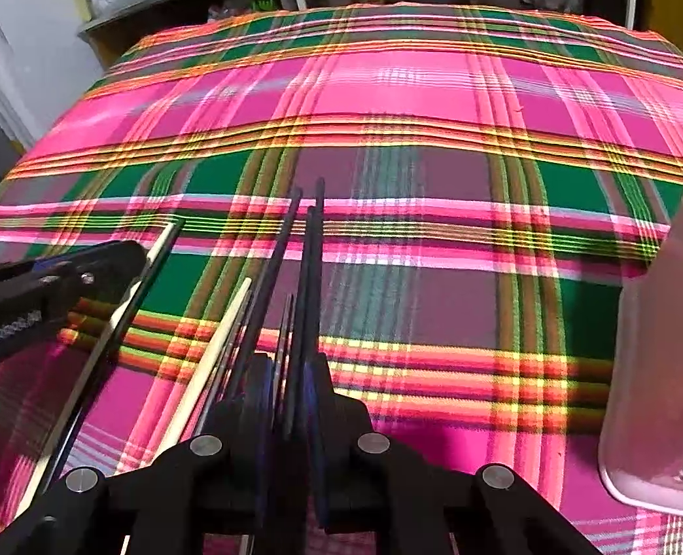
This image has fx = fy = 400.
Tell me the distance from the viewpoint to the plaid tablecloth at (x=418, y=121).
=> 22.5 centimeters
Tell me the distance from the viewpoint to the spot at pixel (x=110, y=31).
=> 103.0 centimeters
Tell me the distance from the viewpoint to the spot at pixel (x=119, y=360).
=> 16.4 centimeters
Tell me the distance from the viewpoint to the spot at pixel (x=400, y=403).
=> 13.8 centimeters
